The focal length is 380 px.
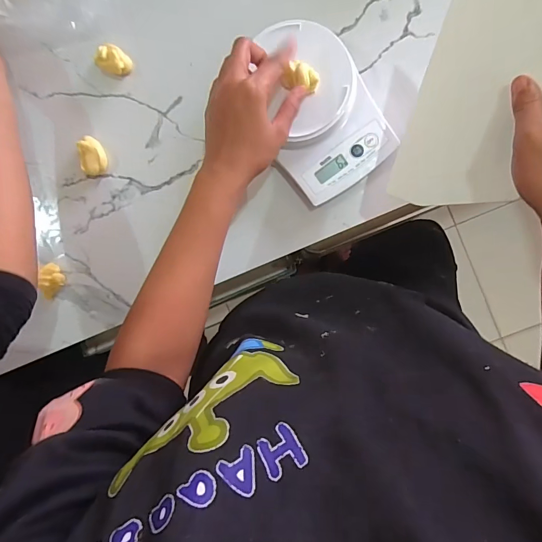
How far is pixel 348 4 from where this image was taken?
17.27 inches

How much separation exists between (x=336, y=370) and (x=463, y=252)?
118.3cm

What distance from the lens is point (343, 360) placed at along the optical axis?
228 mm

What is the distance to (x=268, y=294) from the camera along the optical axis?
1.384 ft

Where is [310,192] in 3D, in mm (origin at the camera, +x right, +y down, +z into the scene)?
(45, -90, 439)

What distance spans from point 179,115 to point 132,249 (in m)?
0.18

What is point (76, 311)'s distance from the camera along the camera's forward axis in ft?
1.64

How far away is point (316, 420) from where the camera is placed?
17.8 centimetres

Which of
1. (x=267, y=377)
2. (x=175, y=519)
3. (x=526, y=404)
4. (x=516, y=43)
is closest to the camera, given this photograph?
(x=175, y=519)

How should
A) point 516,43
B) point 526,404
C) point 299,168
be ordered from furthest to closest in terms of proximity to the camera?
point 299,168, point 516,43, point 526,404

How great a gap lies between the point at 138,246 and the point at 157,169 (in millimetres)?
99

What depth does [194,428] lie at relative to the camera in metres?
0.18

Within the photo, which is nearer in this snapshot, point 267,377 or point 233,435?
point 233,435

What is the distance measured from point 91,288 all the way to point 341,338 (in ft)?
1.19

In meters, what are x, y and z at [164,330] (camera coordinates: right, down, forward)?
(-0.095, 0.053, 0.340)

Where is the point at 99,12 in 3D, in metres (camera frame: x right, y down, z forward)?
(-0.204, -0.307, 0.453)

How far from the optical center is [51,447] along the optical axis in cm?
23.2

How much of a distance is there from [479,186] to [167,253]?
10.93 inches

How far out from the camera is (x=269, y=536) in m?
0.14

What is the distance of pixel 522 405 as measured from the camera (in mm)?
173

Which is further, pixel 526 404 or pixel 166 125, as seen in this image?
pixel 166 125

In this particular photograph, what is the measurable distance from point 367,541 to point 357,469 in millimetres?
26

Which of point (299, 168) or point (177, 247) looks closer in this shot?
point (177, 247)
